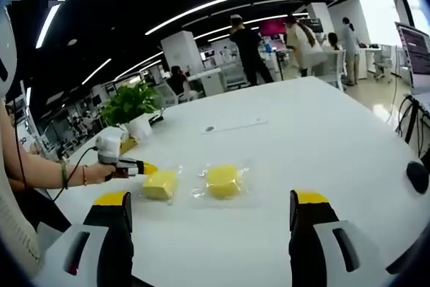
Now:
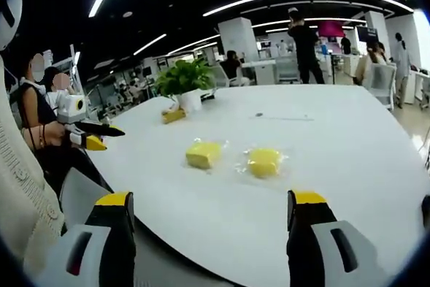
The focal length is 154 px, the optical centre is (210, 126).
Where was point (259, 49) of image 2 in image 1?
[203, 59]
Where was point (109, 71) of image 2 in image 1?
[61, 105]
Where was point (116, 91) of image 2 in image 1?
[70, 125]
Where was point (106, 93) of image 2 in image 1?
[62, 128]
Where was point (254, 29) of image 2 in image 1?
[196, 41]
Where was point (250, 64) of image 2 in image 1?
[196, 76]
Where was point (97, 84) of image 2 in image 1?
[51, 120]
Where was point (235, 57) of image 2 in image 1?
[180, 72]
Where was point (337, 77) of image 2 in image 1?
[285, 72]
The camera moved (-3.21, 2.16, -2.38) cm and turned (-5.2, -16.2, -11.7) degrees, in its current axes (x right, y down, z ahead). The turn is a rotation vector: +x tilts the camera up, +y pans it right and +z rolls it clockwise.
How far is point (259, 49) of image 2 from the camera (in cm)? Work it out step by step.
Match in image 1: (203, 59)
Lens distortion: too large to triangulate
Depth by eye ≈ 511.8 cm
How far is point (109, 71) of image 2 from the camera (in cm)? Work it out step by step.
Match in image 1: (61, 105)
Lens distortion: too large to triangulate
Depth by eye ≈ 481.4 cm
